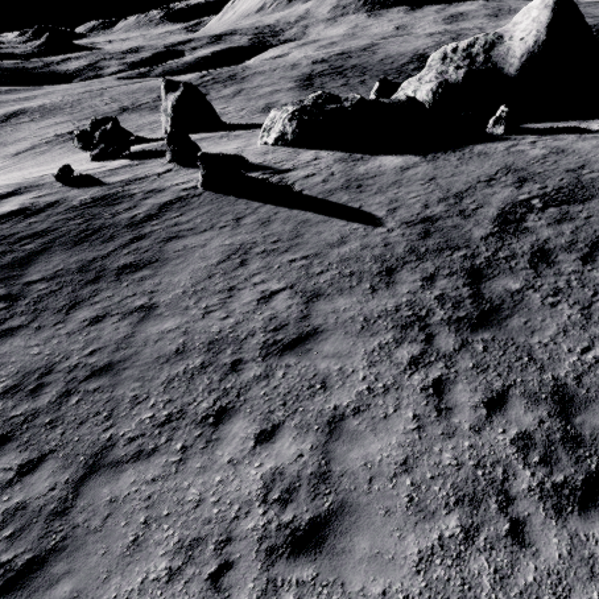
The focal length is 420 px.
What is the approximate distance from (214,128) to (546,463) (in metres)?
41.3

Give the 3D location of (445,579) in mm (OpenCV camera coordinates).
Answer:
(1886, 3620, 5023)

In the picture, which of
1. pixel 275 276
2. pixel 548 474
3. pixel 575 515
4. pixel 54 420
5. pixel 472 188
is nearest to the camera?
pixel 575 515

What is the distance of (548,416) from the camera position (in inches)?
269

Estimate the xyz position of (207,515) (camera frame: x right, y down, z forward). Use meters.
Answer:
(-1.38, 3.30, 6.22)

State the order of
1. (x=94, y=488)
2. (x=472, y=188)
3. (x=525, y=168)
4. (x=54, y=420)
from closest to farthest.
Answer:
1. (x=94, y=488)
2. (x=54, y=420)
3. (x=472, y=188)
4. (x=525, y=168)

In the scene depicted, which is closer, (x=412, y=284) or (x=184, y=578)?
(x=184, y=578)

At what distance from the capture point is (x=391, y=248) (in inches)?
472

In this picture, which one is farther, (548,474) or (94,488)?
(94,488)

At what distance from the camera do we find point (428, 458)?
6.50m

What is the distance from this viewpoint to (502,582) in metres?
4.89

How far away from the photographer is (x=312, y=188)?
1622 centimetres

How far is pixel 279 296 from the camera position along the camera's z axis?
10.7 m

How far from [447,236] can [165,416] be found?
8.99 metres

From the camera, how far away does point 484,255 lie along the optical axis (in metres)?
11.2

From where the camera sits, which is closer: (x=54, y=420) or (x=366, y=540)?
(x=366, y=540)

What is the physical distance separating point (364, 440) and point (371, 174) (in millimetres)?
12321

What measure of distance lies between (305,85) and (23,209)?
50947mm

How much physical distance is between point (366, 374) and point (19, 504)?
20.6 feet

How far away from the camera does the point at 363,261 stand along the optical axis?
11.6 m

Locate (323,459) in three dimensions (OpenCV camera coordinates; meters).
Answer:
(0.42, 2.66, 6.74)

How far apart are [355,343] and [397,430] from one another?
2.38 meters

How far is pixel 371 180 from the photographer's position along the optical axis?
1634cm
